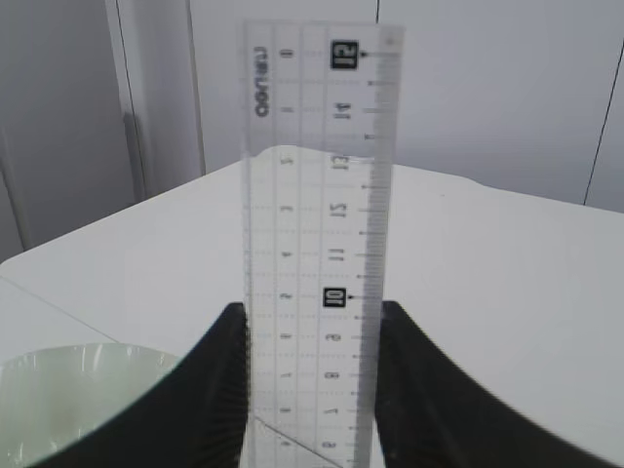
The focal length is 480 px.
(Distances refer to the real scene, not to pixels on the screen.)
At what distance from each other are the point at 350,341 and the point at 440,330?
0.369 metres

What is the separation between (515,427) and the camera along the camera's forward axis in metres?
0.068

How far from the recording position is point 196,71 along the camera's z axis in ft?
3.732

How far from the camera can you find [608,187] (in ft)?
2.516

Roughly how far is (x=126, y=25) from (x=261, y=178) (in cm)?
128.6

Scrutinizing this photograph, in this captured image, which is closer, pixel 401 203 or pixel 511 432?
pixel 511 432

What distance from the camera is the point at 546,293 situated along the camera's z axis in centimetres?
50.6

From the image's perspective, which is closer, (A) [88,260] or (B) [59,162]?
(A) [88,260]

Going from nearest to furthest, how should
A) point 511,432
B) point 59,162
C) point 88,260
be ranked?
point 511,432 < point 88,260 < point 59,162

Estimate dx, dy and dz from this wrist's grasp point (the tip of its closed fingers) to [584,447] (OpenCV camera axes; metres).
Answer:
(0.189, 0.135, 0.213)

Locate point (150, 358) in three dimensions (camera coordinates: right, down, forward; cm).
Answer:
(-12.5, 10.9, 36.9)

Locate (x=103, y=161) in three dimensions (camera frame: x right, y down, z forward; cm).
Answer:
(-54.5, -14.1, 124.9)

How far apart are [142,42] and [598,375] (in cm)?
117.7

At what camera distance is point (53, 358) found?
36.5 centimetres

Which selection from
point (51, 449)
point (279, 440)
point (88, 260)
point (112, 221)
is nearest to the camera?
point (279, 440)

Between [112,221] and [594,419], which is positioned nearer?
[594,419]

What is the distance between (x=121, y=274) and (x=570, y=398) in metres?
0.474

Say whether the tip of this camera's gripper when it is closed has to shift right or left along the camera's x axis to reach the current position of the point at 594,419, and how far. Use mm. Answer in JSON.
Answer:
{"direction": "right", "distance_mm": 208}

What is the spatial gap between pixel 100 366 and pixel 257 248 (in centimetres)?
32.4

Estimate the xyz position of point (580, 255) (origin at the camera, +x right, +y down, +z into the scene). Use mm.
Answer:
(318, 48, 575)

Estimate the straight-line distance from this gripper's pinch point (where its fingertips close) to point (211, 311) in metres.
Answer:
0.392

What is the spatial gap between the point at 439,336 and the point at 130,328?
0.298 meters

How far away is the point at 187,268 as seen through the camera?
574mm

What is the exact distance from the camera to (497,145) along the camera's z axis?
32.86 inches

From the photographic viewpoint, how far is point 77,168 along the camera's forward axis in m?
1.168

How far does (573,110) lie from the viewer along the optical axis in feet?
2.484

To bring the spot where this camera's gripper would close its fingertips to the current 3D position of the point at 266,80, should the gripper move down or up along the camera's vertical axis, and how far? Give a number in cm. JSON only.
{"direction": "up", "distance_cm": 5.2}
